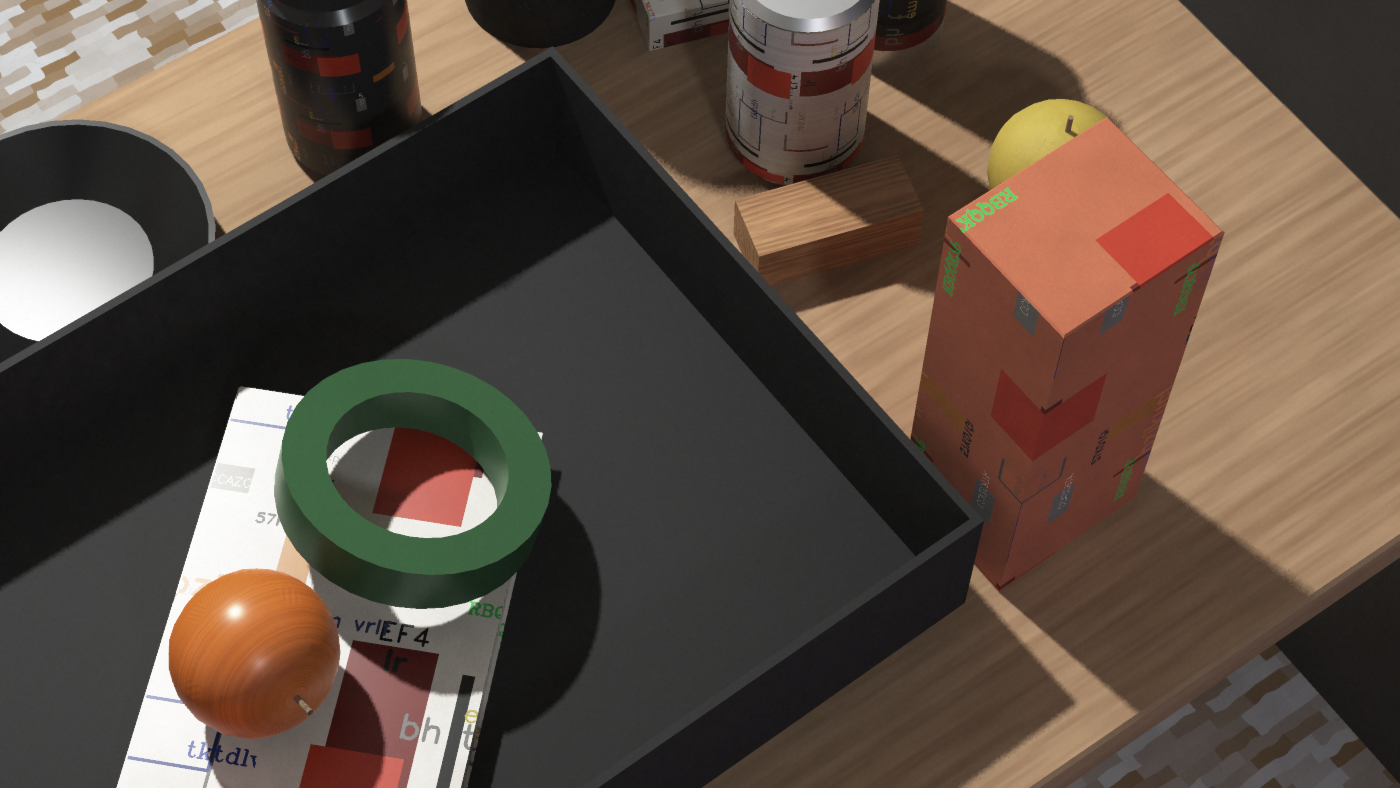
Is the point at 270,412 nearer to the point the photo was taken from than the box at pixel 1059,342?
No.
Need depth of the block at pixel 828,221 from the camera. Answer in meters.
Around 1.153 m.
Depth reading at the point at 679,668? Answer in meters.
Around 1.066 m.
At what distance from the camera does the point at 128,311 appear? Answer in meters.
Around 1.077 m.
